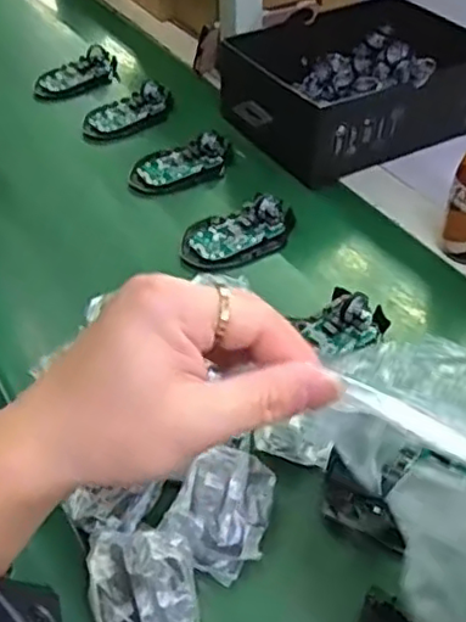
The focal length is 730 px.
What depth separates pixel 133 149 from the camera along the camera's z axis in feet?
2.696

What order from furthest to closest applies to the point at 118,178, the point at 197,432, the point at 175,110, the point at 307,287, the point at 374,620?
the point at 175,110 > the point at 118,178 > the point at 307,287 > the point at 374,620 > the point at 197,432

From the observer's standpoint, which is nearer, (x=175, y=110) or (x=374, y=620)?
(x=374, y=620)

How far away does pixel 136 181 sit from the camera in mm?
770

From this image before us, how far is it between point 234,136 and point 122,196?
154 millimetres

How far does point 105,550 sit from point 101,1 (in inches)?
35.39

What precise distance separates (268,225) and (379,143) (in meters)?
0.158

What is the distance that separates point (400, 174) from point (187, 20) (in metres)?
0.428

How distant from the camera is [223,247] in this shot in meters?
0.682

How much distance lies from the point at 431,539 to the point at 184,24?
0.878 m

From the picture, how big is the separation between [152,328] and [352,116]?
50.3cm

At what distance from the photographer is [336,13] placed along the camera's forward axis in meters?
0.879

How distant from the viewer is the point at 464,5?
92.9cm

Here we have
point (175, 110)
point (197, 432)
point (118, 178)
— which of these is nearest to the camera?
point (197, 432)

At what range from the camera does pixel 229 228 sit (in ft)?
2.285

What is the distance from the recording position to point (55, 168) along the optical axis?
0.828 m

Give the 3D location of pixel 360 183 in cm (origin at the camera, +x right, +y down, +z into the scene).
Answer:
(13.0, -13.1, 77.2)

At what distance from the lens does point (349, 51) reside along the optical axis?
0.885 meters

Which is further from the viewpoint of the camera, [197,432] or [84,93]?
[84,93]

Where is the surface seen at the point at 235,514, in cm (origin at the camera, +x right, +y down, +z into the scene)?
(0.1, 12.9, 46.2)

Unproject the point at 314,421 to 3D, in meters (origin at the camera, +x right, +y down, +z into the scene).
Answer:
(0.058, 0.080, 0.535)

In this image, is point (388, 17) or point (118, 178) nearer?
point (118, 178)

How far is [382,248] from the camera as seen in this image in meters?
0.752
